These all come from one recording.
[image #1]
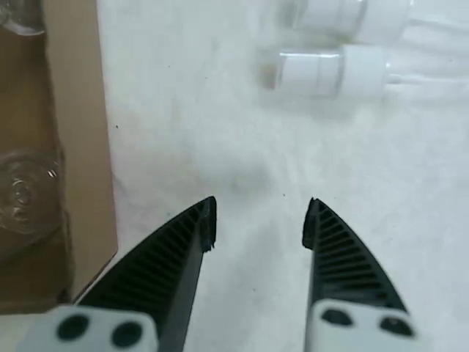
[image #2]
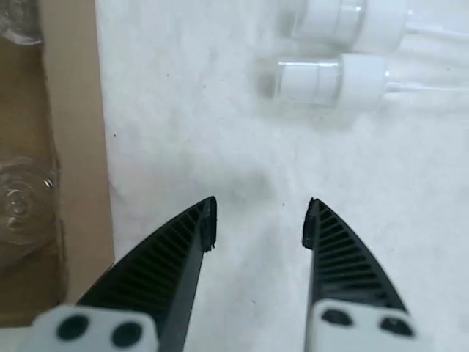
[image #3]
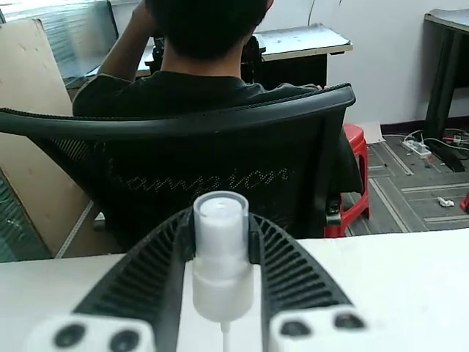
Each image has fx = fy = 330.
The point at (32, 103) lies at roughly 41.7 in from the camera.
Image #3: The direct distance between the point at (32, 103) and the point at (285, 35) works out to 45.5 in.
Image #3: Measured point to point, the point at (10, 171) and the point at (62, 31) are 28.4 in apart.
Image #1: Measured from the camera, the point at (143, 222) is 5.8 in away.
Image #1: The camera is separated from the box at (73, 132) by 4.1 in.
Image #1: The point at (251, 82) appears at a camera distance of 5.6 in.
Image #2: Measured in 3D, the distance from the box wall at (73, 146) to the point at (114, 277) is 1.7 in.
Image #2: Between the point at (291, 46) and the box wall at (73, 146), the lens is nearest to the box wall at (73, 146).
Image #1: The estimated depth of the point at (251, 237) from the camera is 5.9 in.
